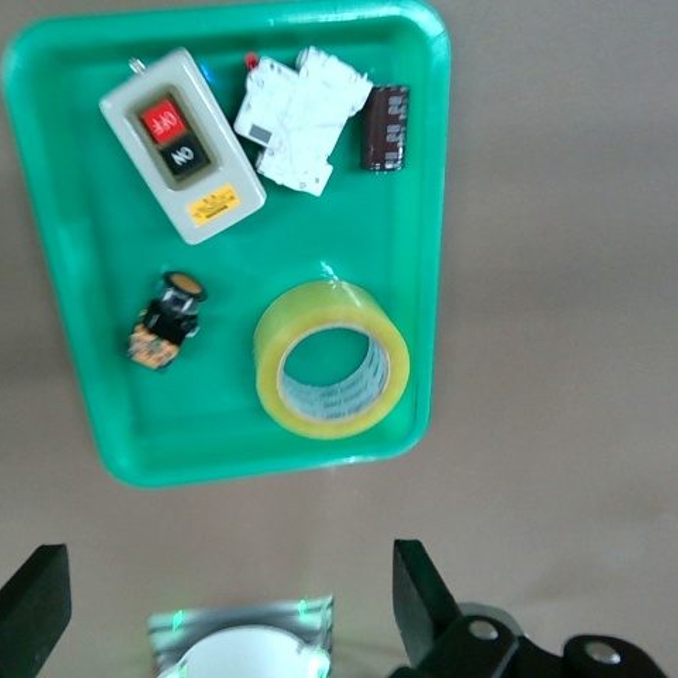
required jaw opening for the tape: 109 mm
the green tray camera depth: 449 mm
